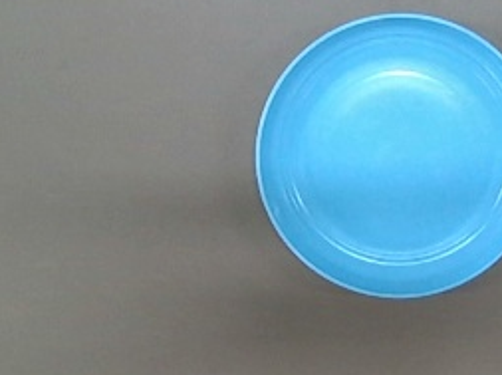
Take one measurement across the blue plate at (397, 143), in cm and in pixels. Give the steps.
Actual span ≈ 19.6 cm
Edge pixels: (399, 14), (399, 296)
Span in pixels = 296 − 14 = 282 px
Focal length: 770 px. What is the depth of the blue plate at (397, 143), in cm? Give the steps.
Distance = focal length × actual span ÷ span in pixels = 770 × 19.6 ÷ 282 = 53.5 cm
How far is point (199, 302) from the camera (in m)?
0.570
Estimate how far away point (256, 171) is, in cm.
52.6
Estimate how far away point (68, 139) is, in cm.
55.2
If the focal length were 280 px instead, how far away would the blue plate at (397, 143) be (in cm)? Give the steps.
Distance = focal length × actual span ÷ span in pixels = 280 × 19.6 ÷ 282 = 19.5 cm
